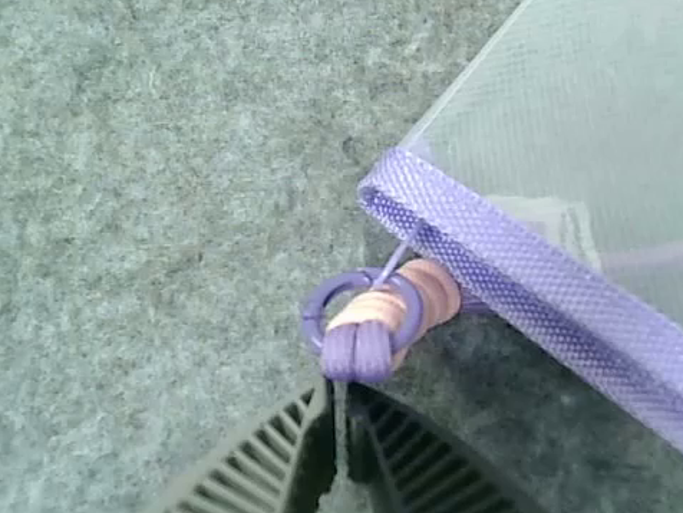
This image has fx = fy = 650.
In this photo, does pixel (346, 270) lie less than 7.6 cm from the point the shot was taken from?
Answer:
No.
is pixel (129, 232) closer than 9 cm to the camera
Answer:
No.
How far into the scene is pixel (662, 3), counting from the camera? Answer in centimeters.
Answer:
17.7
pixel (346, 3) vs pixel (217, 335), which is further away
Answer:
pixel (346, 3)
